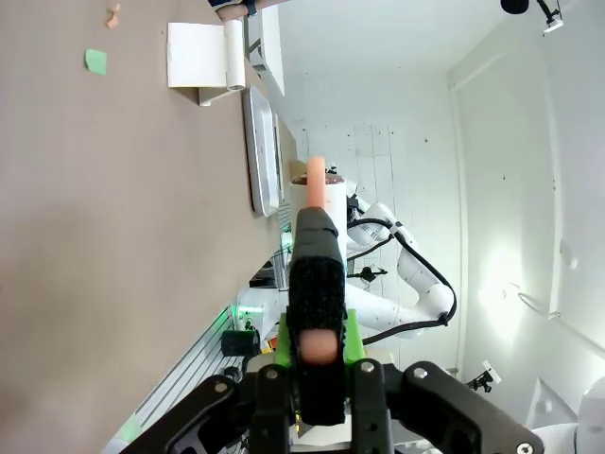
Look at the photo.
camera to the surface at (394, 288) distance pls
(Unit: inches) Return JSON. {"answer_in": 173.1}
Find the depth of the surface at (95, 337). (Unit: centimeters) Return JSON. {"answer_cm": 24.3}
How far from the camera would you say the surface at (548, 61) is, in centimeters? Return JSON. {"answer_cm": 193.8}
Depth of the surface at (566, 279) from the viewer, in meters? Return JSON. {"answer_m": 2.147}
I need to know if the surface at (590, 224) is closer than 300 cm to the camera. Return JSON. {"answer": true}
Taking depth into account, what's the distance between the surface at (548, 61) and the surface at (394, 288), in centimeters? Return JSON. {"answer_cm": 327.0}
